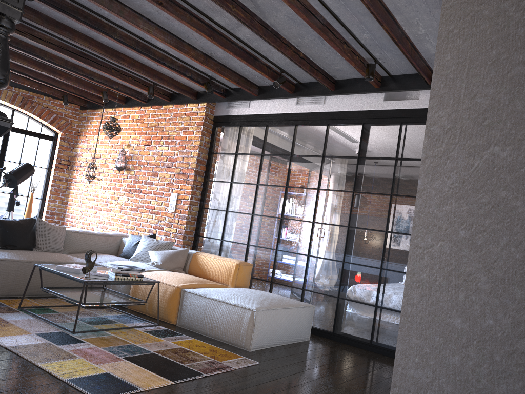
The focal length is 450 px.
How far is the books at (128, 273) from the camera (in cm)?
396.3
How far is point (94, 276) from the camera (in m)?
3.70
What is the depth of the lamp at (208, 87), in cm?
543.2
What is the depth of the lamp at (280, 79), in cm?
481.5
